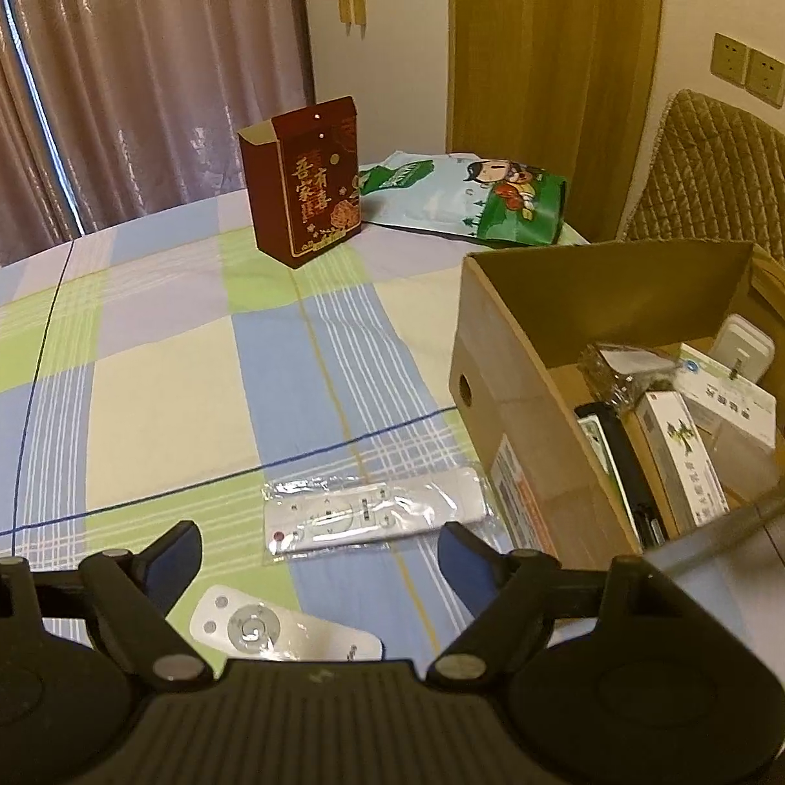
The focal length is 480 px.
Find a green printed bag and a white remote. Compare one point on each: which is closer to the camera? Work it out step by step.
Green printed bag: at (444, 194), depth ~ 50.2 cm
White remote: at (307, 520), depth ~ 31.0 cm
Depths: 31.0 < 50.2
Closer: white remote
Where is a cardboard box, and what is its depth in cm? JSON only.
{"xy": [300, 156], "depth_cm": 41.1}
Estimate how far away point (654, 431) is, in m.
0.313
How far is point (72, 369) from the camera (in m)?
0.435
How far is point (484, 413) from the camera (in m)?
0.307
